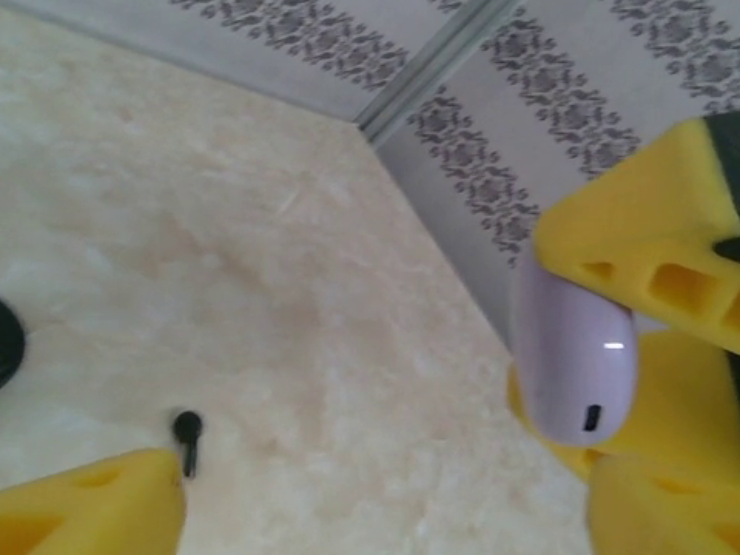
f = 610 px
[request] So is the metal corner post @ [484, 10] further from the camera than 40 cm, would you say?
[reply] Yes
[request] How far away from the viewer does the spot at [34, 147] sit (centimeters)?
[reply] 35.1 cm, roughly.
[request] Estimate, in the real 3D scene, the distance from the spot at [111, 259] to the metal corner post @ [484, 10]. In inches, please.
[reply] Best guess: 22.6 in.
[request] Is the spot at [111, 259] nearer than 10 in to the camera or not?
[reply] No
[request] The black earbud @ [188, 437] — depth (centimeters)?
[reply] About 29.4 cm.
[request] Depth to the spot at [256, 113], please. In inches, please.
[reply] Looks like 23.0 in.
